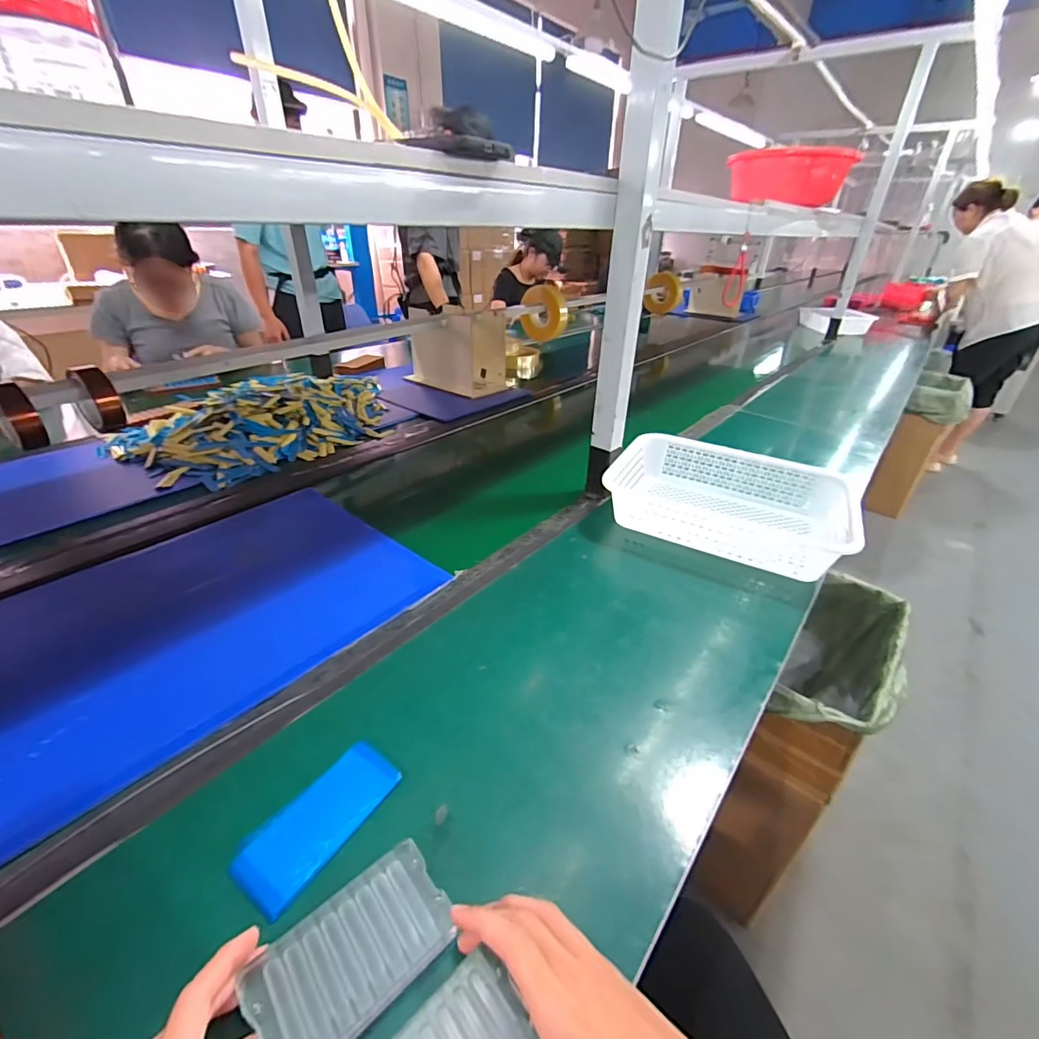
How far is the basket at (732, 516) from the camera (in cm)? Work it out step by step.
Opposite edges: (602, 478), (864, 536)
True span ~ 44.6 cm
Span in the image = sqrt((864 - 602)**2 + (536 - 478)**2) = 268 px
Focal length ~ 480 px
Distance from the camera = focal length * true span / span in the image = 480 * 44.6 / 268 = 79.9 cm
